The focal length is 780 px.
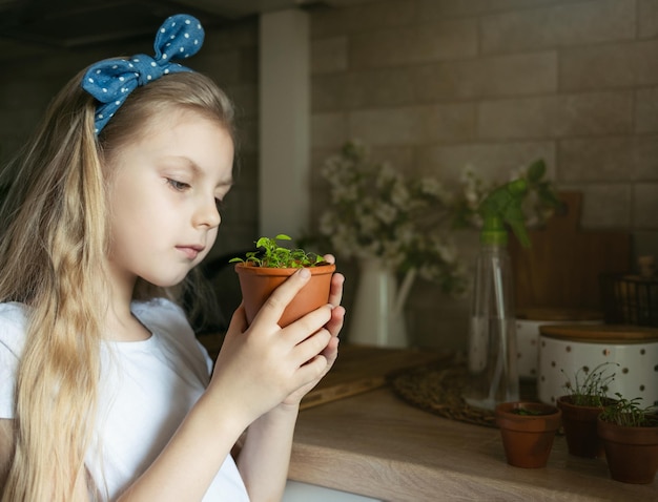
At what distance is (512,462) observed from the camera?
903 mm

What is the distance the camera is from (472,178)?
1.57m

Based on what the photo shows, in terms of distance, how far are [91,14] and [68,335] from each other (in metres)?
0.85

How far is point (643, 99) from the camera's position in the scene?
144 centimetres

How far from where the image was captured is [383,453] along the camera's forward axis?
95cm

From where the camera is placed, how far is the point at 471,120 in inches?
64.9

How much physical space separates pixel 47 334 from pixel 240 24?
1.23 meters

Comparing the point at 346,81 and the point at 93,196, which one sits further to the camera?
the point at 346,81

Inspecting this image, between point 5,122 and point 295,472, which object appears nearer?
point 295,472

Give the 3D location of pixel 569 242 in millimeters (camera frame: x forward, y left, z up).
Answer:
(1506, -462, 17)

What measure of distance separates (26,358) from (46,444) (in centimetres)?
10

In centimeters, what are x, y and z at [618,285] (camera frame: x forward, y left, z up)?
(126, -47, -5)

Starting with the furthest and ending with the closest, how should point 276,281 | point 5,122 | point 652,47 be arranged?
point 5,122
point 652,47
point 276,281

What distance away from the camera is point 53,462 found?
0.82m

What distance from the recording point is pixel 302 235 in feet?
6.05

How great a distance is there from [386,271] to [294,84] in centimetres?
50

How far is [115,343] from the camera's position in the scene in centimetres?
99

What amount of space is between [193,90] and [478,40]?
83cm

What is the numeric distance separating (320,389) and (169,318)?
0.26 m

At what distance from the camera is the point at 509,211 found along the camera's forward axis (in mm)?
1185

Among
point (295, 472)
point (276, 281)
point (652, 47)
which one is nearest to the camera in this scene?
point (276, 281)

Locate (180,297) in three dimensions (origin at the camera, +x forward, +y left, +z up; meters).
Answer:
(1.27, 0.24, -0.08)

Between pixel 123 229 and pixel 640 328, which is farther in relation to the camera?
pixel 640 328
